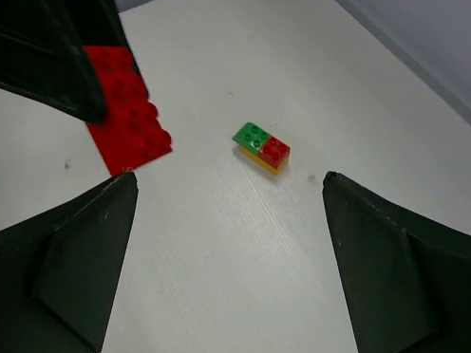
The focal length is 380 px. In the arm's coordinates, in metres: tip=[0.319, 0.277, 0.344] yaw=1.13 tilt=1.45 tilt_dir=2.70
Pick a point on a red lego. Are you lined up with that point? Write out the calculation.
Red lego: pixel (131, 139)
Spot straight below the gripper: (239, 311)
Error right in the image ≈ -0.046 m
Error up in the image ≈ 0.028 m
Image right, in the arm's axes = (cos(yaw), sin(yaw)) = (cos(1.13), sin(1.13)) = (0.427, 0.904)
Image up, in the arm's axes = (-sin(yaw), cos(yaw)) = (-0.904, 0.427)
Move = error right × image right + error up × image up = -0.046 × (0.427, 0.904) + 0.028 × (-0.904, 0.427) = (-0.045, -0.030) m
New position = tip + move = (0.319, 0.277) + (-0.045, -0.030) = (0.274, 0.247) m
Distance to move = √((-0.045)² + (-0.030)²) = 0.054 m
Lined up (within 0.02 m)? 0.054 ≥ 0.02, so no
